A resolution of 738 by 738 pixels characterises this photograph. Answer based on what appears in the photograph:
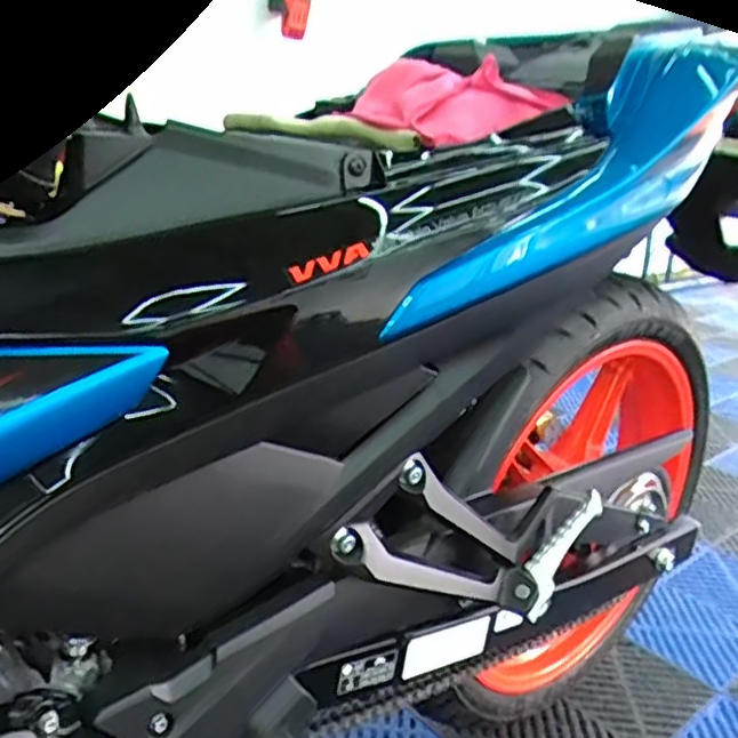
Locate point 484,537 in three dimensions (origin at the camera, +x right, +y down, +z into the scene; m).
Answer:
(0.092, 0.133, 0.589)

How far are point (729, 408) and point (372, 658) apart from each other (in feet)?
5.918

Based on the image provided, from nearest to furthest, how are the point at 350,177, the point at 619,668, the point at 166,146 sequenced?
the point at 166,146 < the point at 350,177 < the point at 619,668

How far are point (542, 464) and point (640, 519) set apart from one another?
12.1 cm

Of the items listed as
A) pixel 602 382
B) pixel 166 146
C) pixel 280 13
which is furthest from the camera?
pixel 280 13

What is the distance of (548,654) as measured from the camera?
861mm

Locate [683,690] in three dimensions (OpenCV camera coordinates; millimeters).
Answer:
(453, 462, 1073)

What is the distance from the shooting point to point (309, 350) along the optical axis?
683 millimetres

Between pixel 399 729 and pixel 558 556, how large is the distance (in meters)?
0.463

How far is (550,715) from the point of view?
100.1 cm

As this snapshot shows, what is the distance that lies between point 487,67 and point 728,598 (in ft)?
3.511

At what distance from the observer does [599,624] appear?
0.853 metres

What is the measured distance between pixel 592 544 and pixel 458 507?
0.293 meters

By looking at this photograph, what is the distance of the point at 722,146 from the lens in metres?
0.812

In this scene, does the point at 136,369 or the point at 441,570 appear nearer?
the point at 136,369

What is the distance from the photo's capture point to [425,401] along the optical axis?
51.1cm

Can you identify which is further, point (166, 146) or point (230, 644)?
point (230, 644)

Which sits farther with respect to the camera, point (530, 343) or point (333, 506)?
point (530, 343)

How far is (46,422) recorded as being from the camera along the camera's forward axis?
1.212 ft

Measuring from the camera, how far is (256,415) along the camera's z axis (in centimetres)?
50.3

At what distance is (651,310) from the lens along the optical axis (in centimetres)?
84.5

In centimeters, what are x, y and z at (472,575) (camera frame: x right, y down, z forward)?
(8.4, 16.8, 60.9)

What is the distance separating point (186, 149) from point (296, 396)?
17.3 centimetres
